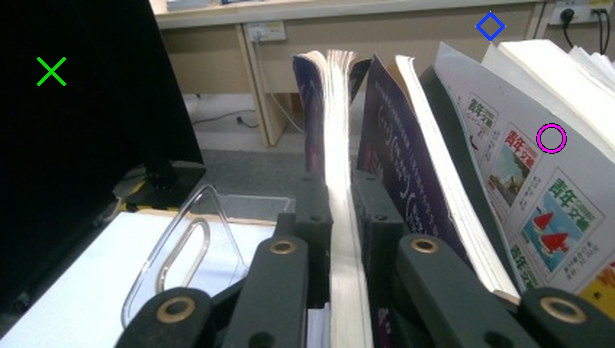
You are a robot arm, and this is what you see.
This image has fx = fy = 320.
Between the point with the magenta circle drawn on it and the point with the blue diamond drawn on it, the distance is 137.0 centimeters.
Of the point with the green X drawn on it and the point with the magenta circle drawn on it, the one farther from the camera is the point with the green X drawn on it.
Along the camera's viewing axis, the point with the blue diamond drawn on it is 120.3 centimeters out.
